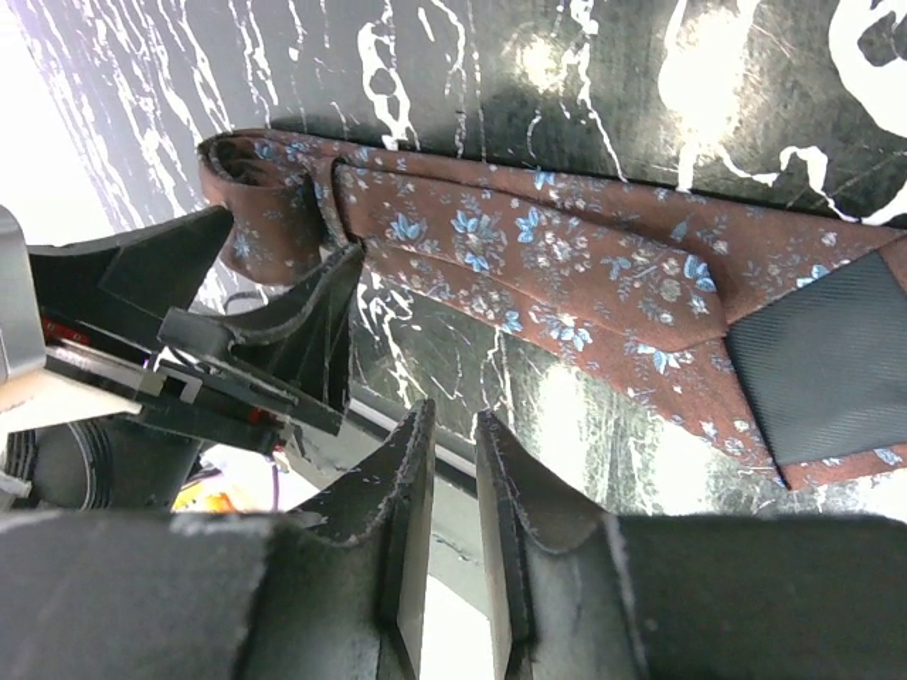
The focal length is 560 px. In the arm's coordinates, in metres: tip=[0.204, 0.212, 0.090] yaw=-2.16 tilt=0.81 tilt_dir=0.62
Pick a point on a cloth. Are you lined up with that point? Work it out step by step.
Cloth: at (625, 276)
Where the gripper would land if it went straight down: (593, 320)
Error right in the picture ~ 0.010 m
Error up in the picture ~ 0.021 m
Picture right, in the arm's axes = (cos(yaw), sin(yaw)) = (cos(-2.16), sin(-2.16)) = (-0.556, -0.831)
Picture up, in the arm's axes = (-sin(yaw), cos(yaw)) = (0.831, -0.556)
Move = error right * picture right + error up * picture up = 0.010 * (-0.556, -0.831) + 0.021 * (0.831, -0.556) = (0.012, -0.020) m
Goal = tip + move = (0.204, 0.212) + (0.012, -0.020) = (0.216, 0.192) m
Distance to move = sqrt(0.012**2 + (-0.020)**2) = 0.023 m
Lined up (within 0.02 m)? 0.023 >= 0.02, so no
